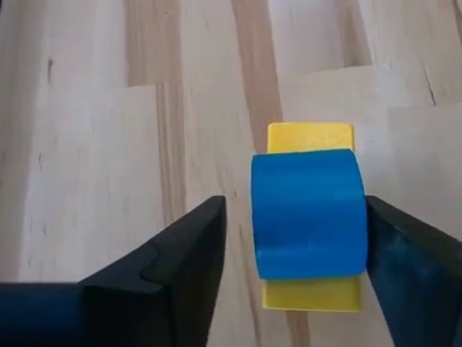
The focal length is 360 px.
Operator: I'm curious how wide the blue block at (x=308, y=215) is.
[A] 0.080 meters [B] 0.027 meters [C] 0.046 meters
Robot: [B] 0.027 meters
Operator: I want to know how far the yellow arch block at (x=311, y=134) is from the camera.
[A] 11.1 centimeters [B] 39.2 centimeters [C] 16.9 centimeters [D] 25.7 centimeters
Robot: [A] 11.1 centimeters
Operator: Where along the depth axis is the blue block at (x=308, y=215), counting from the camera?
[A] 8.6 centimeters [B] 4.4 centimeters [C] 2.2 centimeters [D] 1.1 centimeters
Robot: [A] 8.6 centimeters
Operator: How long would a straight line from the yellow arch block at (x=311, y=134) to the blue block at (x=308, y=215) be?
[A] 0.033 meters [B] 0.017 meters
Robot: [A] 0.033 meters
